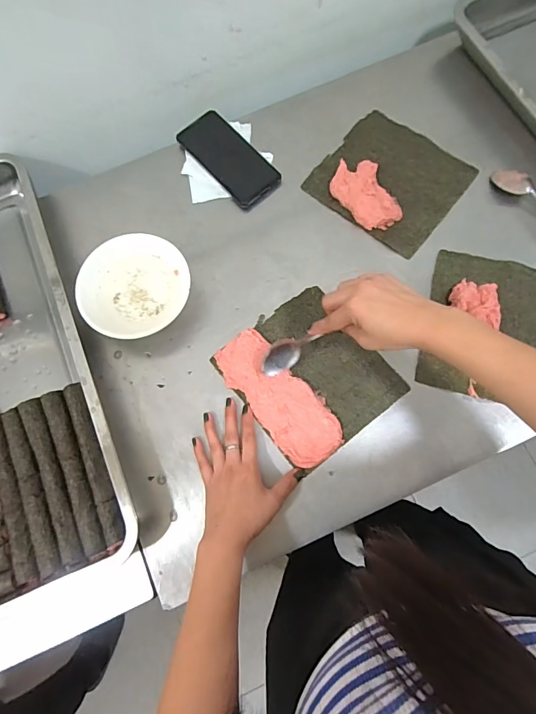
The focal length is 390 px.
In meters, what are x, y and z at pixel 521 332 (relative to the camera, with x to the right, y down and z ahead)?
(0.331, -0.032, 0.511)

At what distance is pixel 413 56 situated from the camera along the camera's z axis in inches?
25.07

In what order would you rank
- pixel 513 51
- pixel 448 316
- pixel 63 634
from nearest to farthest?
pixel 448 316, pixel 63 634, pixel 513 51

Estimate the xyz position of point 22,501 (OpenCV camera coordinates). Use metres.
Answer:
(-0.294, 0.173, 0.469)

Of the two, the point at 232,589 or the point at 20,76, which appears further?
the point at 20,76

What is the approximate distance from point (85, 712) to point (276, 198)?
1.488 metres

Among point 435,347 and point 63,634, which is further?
point 63,634

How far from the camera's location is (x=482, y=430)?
0.489 m

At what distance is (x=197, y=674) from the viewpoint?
32.5 cm

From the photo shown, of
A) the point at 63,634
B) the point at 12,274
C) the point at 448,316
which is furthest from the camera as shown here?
the point at 12,274

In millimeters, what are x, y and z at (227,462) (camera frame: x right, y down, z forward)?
(-49, 128, 473)

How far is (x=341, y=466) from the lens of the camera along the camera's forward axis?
485 millimetres

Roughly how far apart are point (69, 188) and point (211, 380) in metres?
0.426

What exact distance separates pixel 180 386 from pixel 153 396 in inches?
1.51

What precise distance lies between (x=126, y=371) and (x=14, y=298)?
0.710 feet

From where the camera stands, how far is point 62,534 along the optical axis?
453 mm

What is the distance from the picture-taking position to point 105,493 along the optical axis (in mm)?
461

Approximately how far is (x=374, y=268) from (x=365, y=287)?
18.5cm

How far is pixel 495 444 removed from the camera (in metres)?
0.484

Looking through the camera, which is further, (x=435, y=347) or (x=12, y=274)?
(x=12, y=274)

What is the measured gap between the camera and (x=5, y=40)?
1.647 feet

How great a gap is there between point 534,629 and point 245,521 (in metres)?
0.289

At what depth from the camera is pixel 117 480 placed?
0.446m
